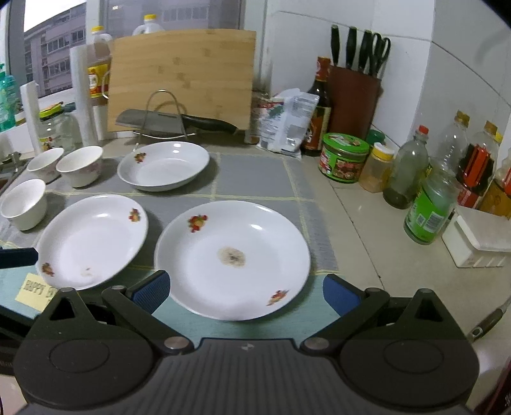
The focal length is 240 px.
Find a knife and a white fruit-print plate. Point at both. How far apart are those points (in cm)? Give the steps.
Knife: pixel (336, 38), depth ≈ 39.4 cm
White fruit-print plate: pixel (235, 260), depth ≈ 28.4 cm
Offset in the image plane ≈ 50.2 cm
Depth offset = 39.4 - 28.4 = 11.0 cm
Distance = √(offset in the image plane² + depth offset²) = √(50.2² + 11.0²) = 51.4 cm
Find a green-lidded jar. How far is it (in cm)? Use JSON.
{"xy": [345, 153], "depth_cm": 42.1}
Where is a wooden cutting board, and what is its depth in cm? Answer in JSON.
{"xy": [206, 66], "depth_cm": 45.4}
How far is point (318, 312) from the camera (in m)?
0.238
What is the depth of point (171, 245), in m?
0.275
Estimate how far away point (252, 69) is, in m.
0.461
